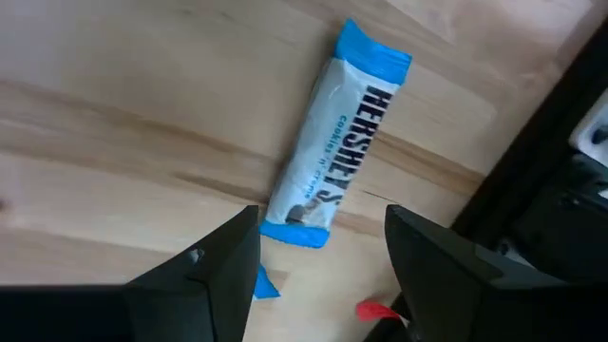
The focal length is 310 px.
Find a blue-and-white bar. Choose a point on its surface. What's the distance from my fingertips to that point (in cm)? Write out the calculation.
Where the fingertips would meet: at (333, 222), depth: about 10.9 cm
Blue-and-white bar: at (334, 176), depth: about 12.8 cm
Ahead = object depth - fingertip depth = 12.8 - 10.9 = 1.9 cm
Right of the fingertips: about 0.2 cm
Down from the fingertips: about -1.6 cm
Total distance = sqrt(ahead^2 + right^2 + down^2) = sqrt(1.9^2 + 0.2^2 + (-1.6)^2) = 2.5 cm
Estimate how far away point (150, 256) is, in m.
0.139
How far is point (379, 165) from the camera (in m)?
0.143
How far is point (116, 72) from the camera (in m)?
0.103
